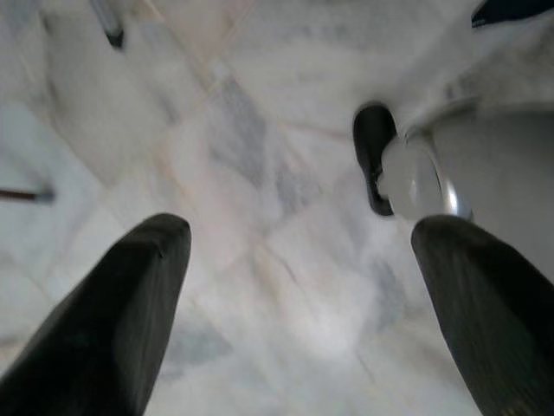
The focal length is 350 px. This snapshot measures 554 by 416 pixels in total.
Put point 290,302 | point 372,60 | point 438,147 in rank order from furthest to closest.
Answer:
point 290,302
point 372,60
point 438,147

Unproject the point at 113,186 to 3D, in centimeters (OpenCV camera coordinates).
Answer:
(-33.9, -4.1, 70.9)

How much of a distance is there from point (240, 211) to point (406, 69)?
1.250 ft

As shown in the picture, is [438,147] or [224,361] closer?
[438,147]

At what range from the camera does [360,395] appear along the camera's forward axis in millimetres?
724

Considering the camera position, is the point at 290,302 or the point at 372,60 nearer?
the point at 372,60

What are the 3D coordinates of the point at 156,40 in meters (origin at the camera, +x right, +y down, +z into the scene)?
(-0.224, -0.298, 0.627)

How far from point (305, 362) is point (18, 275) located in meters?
0.70

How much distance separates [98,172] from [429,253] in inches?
29.31

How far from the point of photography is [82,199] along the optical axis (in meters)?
0.73

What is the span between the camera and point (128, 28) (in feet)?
2.06

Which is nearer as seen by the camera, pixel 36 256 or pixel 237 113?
pixel 237 113

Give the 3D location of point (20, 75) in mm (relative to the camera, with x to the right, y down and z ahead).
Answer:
(-515, -258, 689)

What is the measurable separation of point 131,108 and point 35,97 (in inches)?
8.28

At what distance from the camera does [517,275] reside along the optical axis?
6.6 centimetres

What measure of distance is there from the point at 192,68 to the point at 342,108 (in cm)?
27.7

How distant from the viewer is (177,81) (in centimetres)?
63.8

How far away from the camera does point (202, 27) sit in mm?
610

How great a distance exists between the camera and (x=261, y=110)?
2.056ft

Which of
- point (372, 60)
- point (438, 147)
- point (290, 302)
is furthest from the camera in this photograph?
point (290, 302)

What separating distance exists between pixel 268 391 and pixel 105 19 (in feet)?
2.63

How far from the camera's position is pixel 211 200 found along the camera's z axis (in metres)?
0.68

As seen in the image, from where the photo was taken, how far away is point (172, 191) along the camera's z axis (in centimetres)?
69.0
